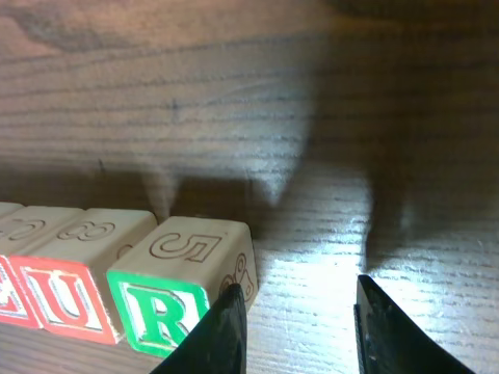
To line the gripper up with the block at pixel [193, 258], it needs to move 26 mm left.
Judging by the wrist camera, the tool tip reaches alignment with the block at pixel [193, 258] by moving up.
